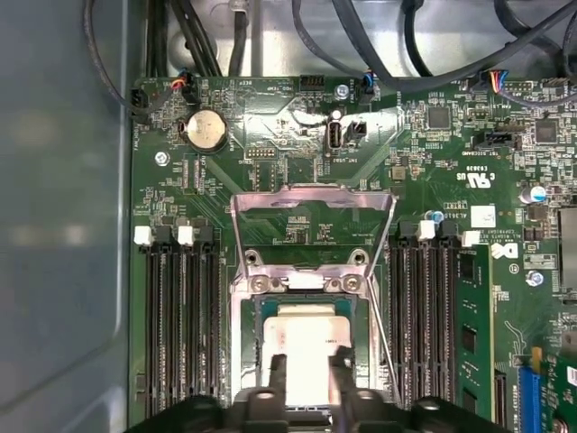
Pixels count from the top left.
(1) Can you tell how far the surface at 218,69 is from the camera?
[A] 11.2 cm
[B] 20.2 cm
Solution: B
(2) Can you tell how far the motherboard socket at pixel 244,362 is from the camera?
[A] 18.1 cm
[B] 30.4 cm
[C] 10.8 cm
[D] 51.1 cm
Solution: A
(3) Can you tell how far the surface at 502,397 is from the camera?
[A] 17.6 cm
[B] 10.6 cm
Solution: A
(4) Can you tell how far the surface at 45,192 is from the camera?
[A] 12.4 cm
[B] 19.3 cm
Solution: A
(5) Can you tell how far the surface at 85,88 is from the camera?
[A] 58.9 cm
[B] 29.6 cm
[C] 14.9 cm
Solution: C
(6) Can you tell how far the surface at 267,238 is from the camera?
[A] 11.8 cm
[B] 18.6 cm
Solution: B
